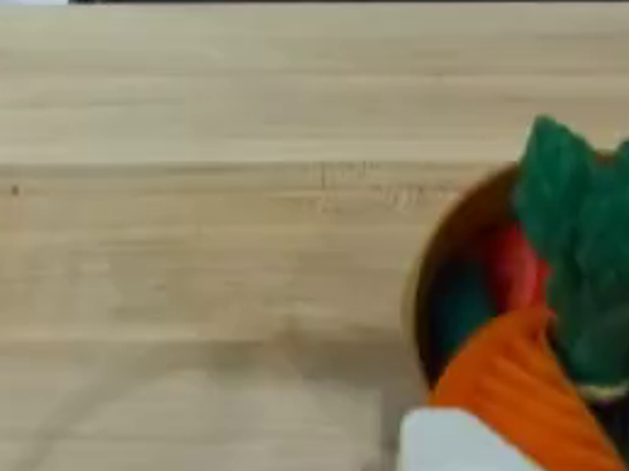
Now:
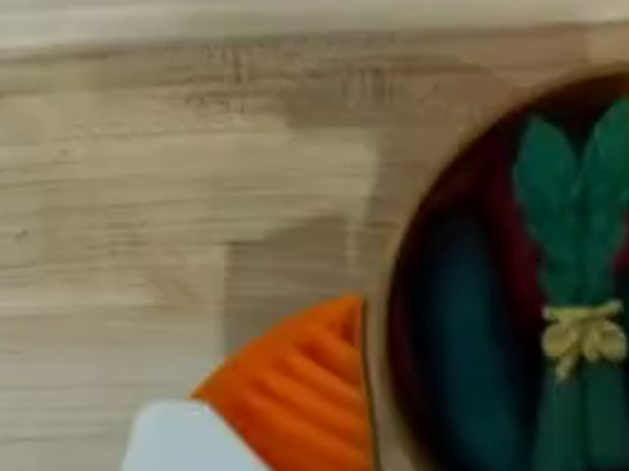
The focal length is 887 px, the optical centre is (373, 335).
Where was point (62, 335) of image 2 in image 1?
[181, 360]
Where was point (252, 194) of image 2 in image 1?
[327, 267]
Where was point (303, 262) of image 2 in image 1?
[361, 316]
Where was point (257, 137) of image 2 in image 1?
[334, 229]
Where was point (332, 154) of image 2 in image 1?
[386, 243]
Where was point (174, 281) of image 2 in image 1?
[266, 325]
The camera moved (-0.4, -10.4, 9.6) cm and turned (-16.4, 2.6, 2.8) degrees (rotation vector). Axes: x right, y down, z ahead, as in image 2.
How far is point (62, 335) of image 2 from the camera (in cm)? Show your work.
In image 1: (181, 360)
Lens distortion: small
Without the rotation = (181, 360) rotated by (16.4, -2.6, -2.8) degrees = (126, 111)
Shift in y = 111 - 335 = -224 px
Pixels from centre = 111 - 335 = -224 px
Depth = (focal length * move down - pixels from centre * move ahead) / shift = (887 * (-10.4) - (-224) * 9.6) / (-224) = (-9224.8 - (-2150.4)) / (-224) = -7074.4 / (-224) = 31.6 cm
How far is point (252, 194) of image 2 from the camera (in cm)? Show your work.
In image 1: (327, 267)
Lens distortion: small
Without the rotation = (327, 267) rotated by (16.4, -2.6, -2.8) degrees = (272, 1)
Shift in y = 1 - 194 = -193 px
Pixels from centre = 1 - 335 = -334 px
Depth = (focal length * move down - pixels from centre * move ahead) / shift = (887 * (-10.4) - (-334) * 9.6) / (-193) = (-9224.8 - (-3206.4)) / (-193) = -6018.4 / (-193) = 31.2 cm
